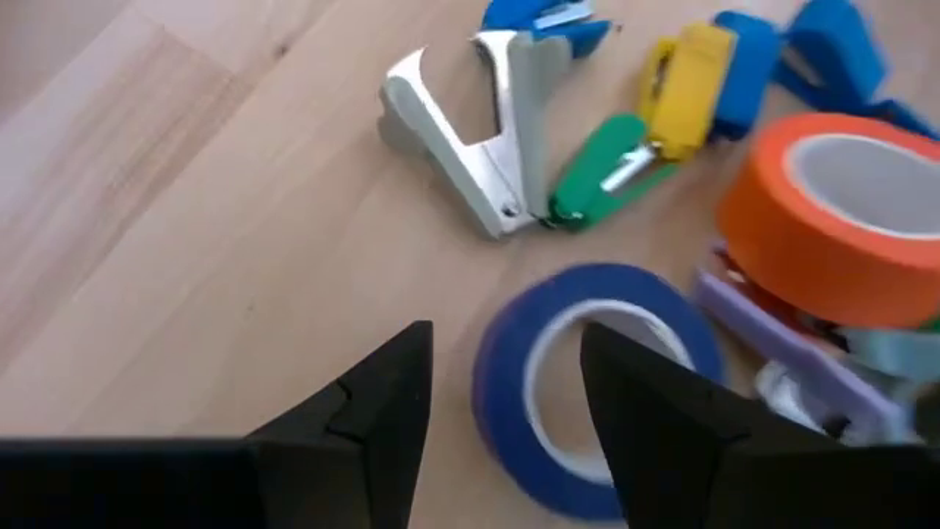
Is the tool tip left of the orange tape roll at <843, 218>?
yes
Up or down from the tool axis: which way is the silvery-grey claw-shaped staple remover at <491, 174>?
up
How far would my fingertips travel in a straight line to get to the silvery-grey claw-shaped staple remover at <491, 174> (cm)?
4.9 cm
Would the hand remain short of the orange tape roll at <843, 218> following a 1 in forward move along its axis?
no
